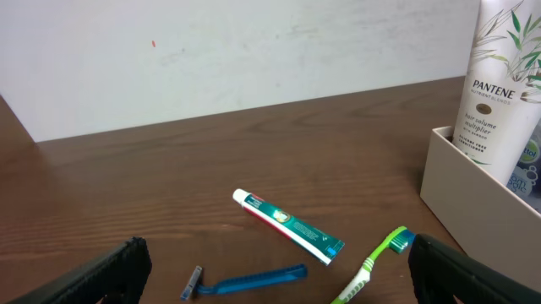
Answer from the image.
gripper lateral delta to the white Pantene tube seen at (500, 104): 176 millimeters to the right
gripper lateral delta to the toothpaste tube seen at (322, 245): 51 millimeters to the right
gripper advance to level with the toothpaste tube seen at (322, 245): 136 millimeters
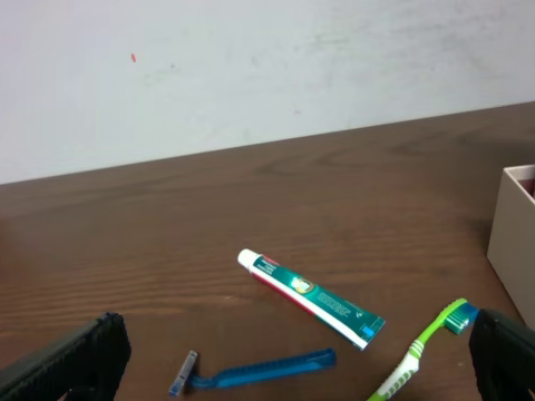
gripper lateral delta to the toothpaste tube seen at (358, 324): 52 millimeters to the right
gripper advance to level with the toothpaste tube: 135 millimeters
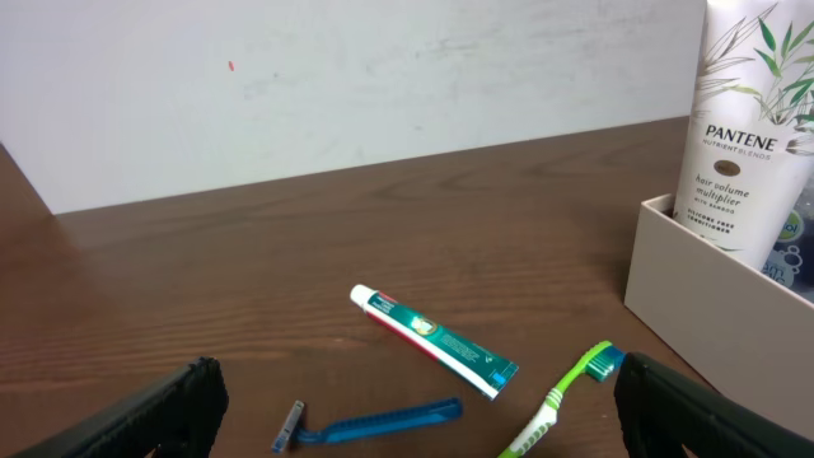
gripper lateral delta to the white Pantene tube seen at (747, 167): 175 millimeters to the right
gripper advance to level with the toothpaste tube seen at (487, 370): 135 millimeters
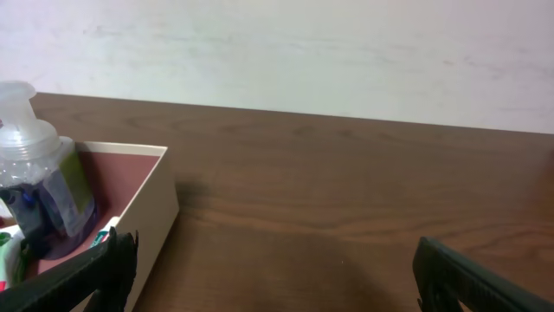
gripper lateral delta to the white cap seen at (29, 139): 210 millimeters to the left
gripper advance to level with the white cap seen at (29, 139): 148 millimeters
